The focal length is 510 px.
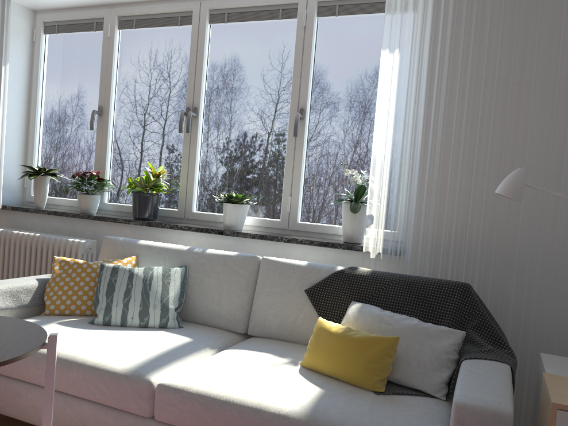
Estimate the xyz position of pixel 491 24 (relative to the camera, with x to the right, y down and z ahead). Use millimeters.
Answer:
(995, -905, 2454)

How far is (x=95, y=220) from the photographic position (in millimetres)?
3466

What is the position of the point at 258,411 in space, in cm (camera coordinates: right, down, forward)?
(-9, 68, 173)

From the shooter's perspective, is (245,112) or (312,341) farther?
(245,112)

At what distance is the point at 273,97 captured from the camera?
3.24 meters

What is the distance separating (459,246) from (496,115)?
2.14 ft

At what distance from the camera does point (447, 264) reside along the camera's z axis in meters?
2.50

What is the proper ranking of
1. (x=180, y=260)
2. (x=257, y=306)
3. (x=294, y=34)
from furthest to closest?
(x=294, y=34) > (x=180, y=260) > (x=257, y=306)

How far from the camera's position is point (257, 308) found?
255 cm

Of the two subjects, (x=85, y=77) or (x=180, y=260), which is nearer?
(x=180, y=260)

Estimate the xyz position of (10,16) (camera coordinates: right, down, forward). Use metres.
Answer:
(-1.97, -1.41, 3.70)

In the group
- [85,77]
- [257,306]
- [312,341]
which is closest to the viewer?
[312,341]

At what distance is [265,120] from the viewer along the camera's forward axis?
3.26 m

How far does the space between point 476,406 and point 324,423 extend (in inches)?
19.0

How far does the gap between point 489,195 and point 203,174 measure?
72.0 inches

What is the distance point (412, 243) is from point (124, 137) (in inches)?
87.9

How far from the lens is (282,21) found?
3.22 metres

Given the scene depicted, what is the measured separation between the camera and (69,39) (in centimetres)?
390

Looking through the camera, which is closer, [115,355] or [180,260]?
[115,355]

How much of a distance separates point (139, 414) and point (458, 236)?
1652 mm

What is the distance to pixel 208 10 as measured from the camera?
340 centimetres

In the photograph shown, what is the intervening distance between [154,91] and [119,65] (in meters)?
0.37

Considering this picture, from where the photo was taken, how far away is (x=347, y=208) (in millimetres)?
2824
